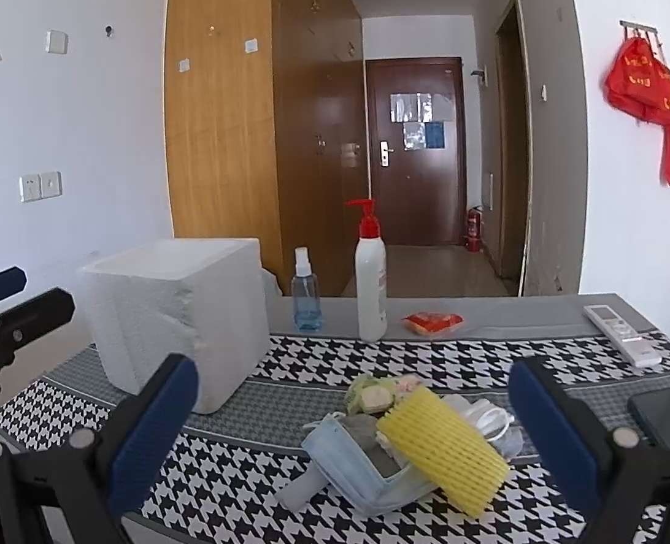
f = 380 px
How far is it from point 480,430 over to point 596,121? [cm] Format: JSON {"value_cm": 132.7}
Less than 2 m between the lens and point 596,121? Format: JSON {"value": true}
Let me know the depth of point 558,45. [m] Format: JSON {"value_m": 1.195}
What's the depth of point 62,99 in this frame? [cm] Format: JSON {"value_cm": 97.0}
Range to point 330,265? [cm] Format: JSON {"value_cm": 240.9}
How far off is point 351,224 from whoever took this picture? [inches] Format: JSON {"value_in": 121.8}
